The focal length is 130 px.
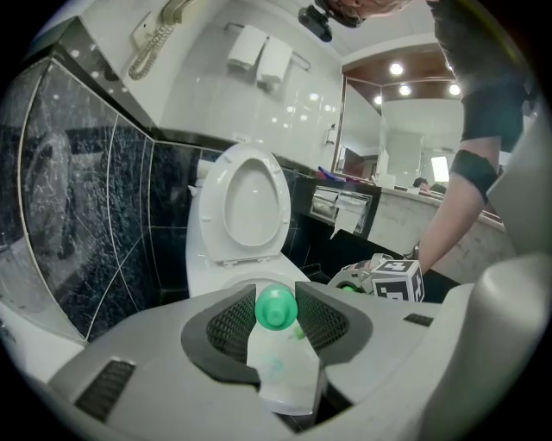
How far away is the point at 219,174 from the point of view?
1.286 feet

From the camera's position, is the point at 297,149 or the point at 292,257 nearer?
the point at 297,149

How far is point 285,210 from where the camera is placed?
0.54m

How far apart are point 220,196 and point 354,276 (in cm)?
40.5

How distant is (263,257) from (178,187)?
50.2 centimetres

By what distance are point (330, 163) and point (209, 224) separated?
1.00 metres

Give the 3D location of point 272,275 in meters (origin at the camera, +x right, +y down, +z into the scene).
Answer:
(0.000, 0.223, 0.476)

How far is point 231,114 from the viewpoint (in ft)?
1.78

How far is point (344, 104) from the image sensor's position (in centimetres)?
85.5

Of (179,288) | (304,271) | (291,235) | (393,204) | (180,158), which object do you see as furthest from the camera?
(304,271)

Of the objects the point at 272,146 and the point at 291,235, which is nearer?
the point at 272,146

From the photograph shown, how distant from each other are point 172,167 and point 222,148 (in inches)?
9.96

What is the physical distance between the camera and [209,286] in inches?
13.52

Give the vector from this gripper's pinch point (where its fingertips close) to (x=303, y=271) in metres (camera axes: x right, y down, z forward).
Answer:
(0.271, 0.452, 1.031)

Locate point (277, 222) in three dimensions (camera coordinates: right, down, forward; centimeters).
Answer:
(1.7, 2.2, 51.1)

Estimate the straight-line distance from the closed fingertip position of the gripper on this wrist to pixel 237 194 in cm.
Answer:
41.1

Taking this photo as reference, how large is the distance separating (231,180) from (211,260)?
1.013ft

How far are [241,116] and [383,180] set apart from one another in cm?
80.3

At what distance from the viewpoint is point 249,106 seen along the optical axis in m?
0.57

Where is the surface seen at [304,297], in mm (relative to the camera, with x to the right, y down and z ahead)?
(26, 65, 94)

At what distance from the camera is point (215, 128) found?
0.53 m

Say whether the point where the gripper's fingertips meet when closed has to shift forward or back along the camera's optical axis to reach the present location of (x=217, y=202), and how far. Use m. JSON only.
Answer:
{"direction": "forward", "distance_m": 0.276}

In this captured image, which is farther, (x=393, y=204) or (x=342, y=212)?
(x=342, y=212)

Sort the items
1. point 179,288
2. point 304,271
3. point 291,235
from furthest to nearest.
point 304,271 > point 291,235 > point 179,288

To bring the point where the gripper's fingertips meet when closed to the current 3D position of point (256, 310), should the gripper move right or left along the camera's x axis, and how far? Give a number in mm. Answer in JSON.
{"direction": "left", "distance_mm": 22}

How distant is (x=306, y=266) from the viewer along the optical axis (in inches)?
47.49

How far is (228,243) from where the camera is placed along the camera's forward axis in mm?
412
